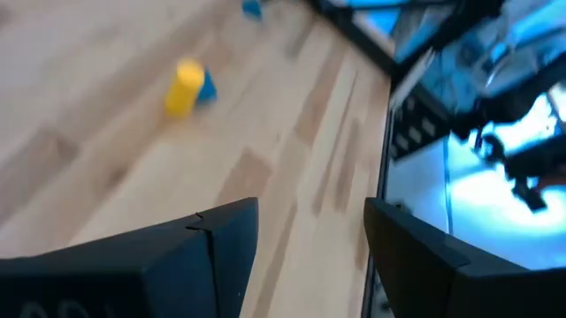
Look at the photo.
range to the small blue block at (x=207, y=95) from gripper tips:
0.292 metres.
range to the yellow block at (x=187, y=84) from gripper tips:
0.242 metres.
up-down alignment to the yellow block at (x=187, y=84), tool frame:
0.030 metres up.
